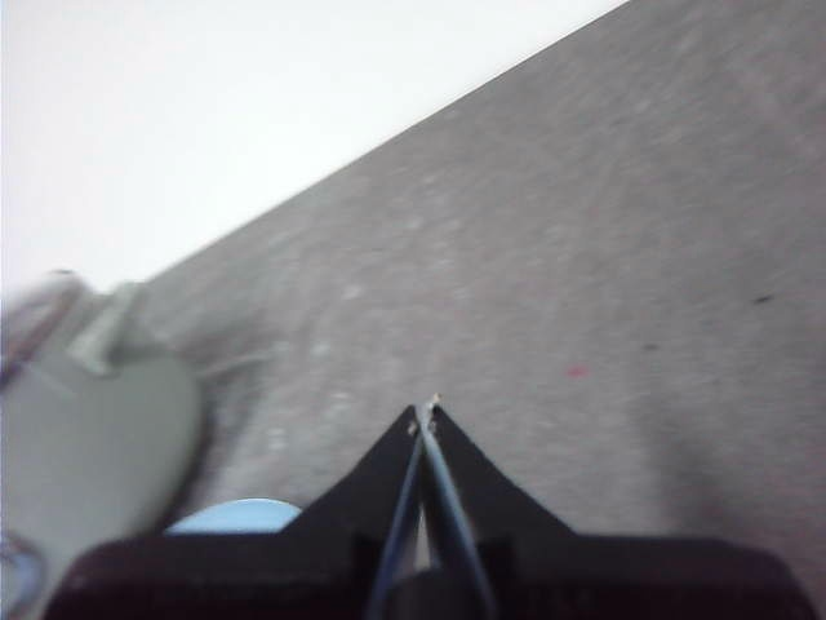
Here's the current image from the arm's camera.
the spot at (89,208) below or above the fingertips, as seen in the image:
above
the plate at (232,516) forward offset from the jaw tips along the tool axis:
140 millimeters
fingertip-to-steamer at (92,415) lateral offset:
left: 190 millimeters
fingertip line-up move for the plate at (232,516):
left: 103 millimeters, then down: 148 millimeters
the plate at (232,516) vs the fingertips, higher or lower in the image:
lower
